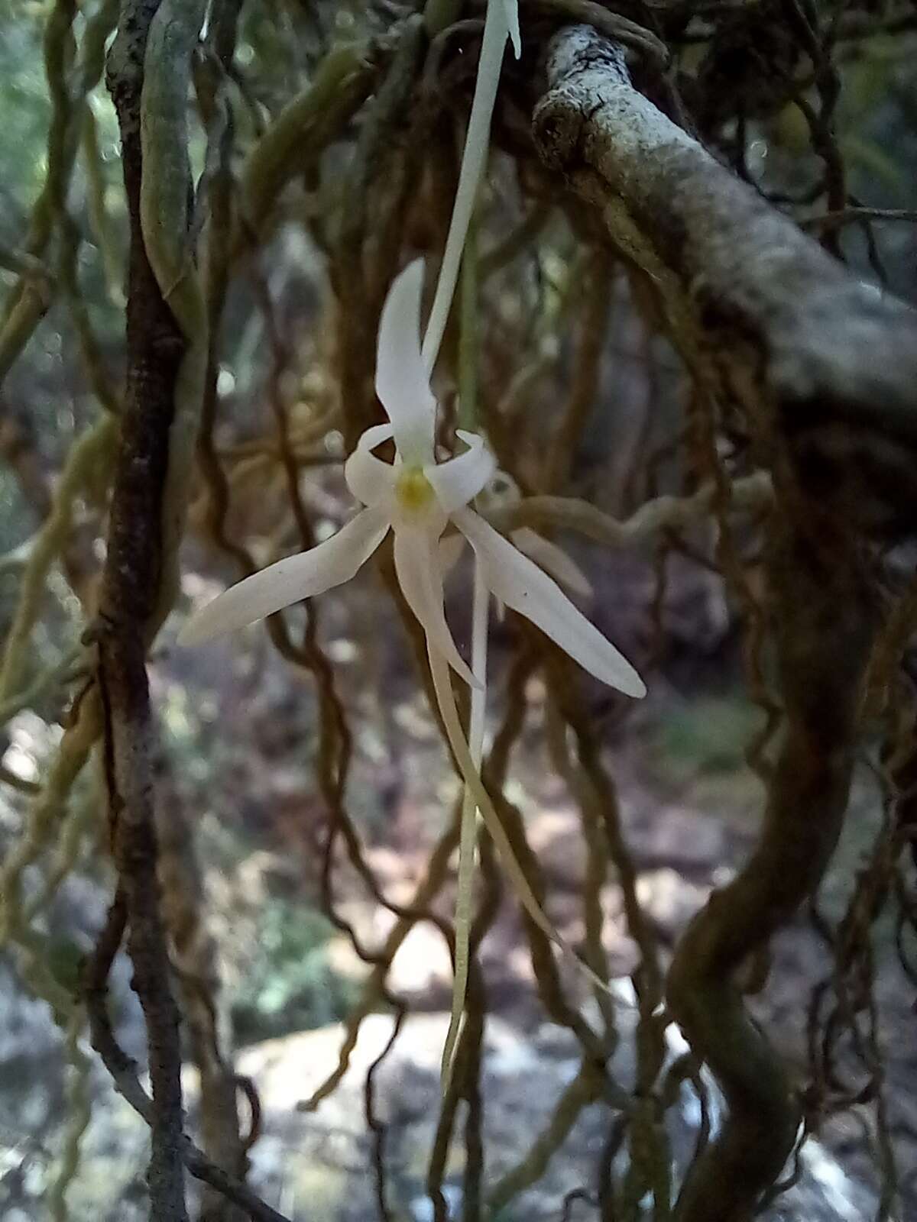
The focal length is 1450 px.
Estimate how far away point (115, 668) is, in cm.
28.0
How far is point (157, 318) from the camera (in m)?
0.27
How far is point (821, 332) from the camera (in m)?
0.16
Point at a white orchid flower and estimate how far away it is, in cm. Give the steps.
Location: (419, 523)
Opposite edges: (360, 439), (635, 696)
Apparent size = √((635 - 360)² + (696 - 439)²) = 376 px
Real size ≈ 5.8 cm
Distance = focal length × real size / apparent size = 1450 × 5.8 / 376 = 22.4 cm
